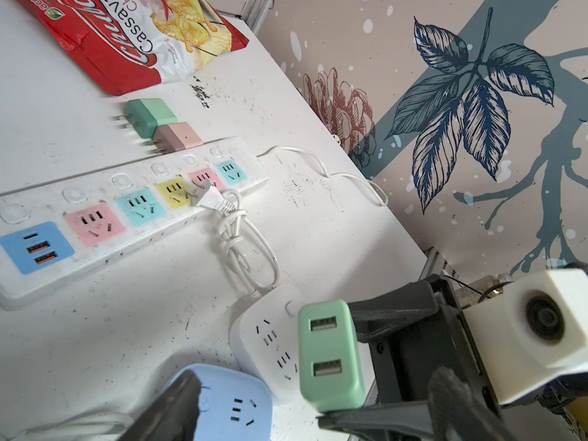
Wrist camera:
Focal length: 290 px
Along the camera's viewing axis, the surface at (176, 304) is 11.9 in out.
From where the picture was taken, the surface at (142, 190) is about 12.2 in away.
From the lens, the surface at (517, 60) is about 18.4 in away.
Out of the surface at (155, 275) and the surface at (512, 65), closest to the camera is the surface at (155, 275).
Seen from the camera, the small white socket block at pixel (269, 340) lies at a depth of 11.9 in.
The depth of the surface at (188, 318) is 11.9 in.
Along the camera's viewing axis, the surface at (434, 323) is 6.9 in out.
The actual distance between the small white socket block at pixel (269, 340) and the surface at (142, 190) is close to 7.8 in.
